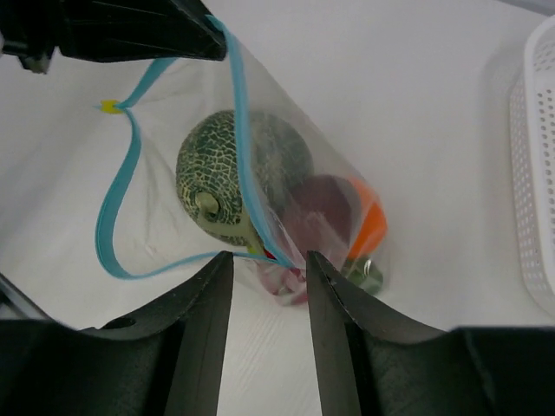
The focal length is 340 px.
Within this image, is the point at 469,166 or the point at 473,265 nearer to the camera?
the point at 473,265

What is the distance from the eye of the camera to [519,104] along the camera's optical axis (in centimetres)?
38.3

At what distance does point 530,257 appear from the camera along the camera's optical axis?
1.109 ft

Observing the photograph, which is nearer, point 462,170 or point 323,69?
point 462,170

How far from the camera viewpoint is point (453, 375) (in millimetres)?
35

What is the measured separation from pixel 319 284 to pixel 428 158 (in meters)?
0.374

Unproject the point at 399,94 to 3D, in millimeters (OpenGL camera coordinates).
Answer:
(165, 157, -457)

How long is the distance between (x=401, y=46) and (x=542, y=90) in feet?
0.616

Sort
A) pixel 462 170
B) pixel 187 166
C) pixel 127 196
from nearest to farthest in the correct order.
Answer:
1. pixel 187 166
2. pixel 462 170
3. pixel 127 196

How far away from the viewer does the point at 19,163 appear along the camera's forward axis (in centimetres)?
51.0

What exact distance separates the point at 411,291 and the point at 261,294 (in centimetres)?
17.0

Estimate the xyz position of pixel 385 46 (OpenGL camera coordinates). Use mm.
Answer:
(155, 237, -485)

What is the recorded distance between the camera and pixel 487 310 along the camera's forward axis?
361mm

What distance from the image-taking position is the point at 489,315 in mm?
359

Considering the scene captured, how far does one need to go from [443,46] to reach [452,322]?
1.218 ft

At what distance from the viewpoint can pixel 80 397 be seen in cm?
3.8

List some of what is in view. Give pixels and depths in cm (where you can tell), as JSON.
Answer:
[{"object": "netted green melon", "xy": [234, 173]}, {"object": "orange ball", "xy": [368, 227]}, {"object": "strip", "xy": [108, 225], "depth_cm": 45.6}]

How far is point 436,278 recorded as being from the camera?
378mm
